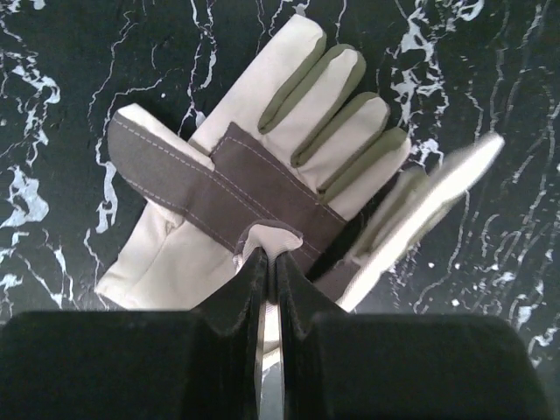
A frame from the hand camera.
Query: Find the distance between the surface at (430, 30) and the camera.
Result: About 0.259 m
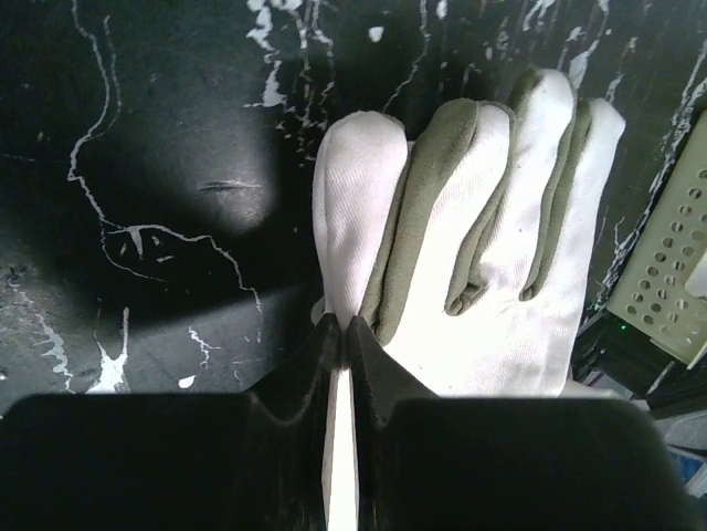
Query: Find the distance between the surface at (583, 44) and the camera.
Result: About 0.189 m
